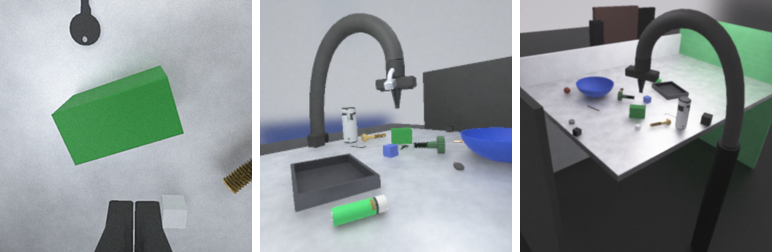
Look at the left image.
Gripper needs to go left or right to reach the block at [173, 211]?
With the gripper as reference, the block at [173, 211] sits to the right.
how far in front of the tool tip is the box at [118, 116], along the approach
To be level with the box at [118, 116], the gripper must still advance 7.1 cm.
The key at [85, 25]: left or right of the hand?
Horizontally, the key at [85, 25] is offset from the gripper to the left.
Is the key at [85, 25] beyond where the jaws end up after a 30 cm advance along their pointing direction?
no
The block at [173, 211] — how far ahead of the fingertips along the approach axis?
Along where the gripper points, the separation between its tips and the block at [173, 211] is 10.1 cm.
In the wrist camera image, what side-to-side and up-down translation aligns the tool tip with the box at [118, 116]?
Centering the claw on the box at [118, 116] means moving it 1.0 cm to the left and 0.8 cm up.
